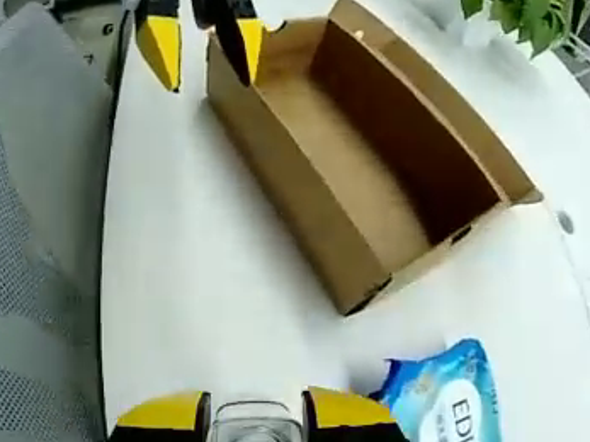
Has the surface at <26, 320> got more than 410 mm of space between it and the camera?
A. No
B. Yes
A. No
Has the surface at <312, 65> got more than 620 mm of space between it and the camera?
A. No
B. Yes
A. No
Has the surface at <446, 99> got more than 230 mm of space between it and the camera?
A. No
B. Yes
B. Yes
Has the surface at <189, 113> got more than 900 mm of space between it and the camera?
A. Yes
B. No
B. No
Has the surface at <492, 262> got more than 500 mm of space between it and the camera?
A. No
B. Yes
A. No
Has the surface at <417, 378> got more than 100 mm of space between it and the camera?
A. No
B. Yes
B. Yes
